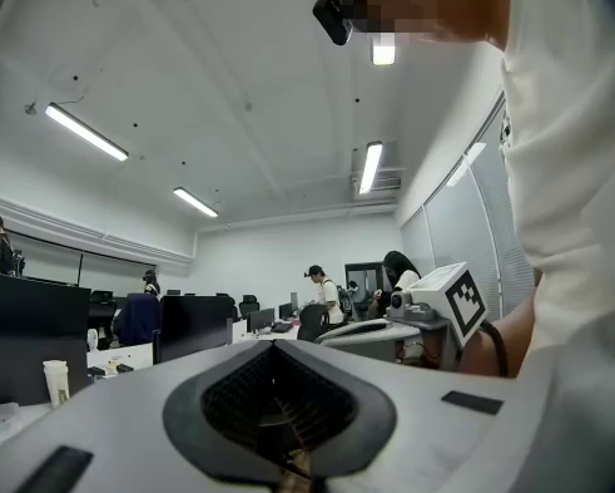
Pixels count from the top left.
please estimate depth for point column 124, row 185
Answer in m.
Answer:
2.68
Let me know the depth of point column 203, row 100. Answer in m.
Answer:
1.84
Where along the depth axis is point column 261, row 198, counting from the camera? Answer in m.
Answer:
4.48
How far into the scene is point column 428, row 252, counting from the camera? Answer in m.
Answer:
2.71
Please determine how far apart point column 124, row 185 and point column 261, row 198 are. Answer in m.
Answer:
3.19
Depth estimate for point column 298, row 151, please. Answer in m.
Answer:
3.21
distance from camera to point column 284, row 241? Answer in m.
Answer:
4.38
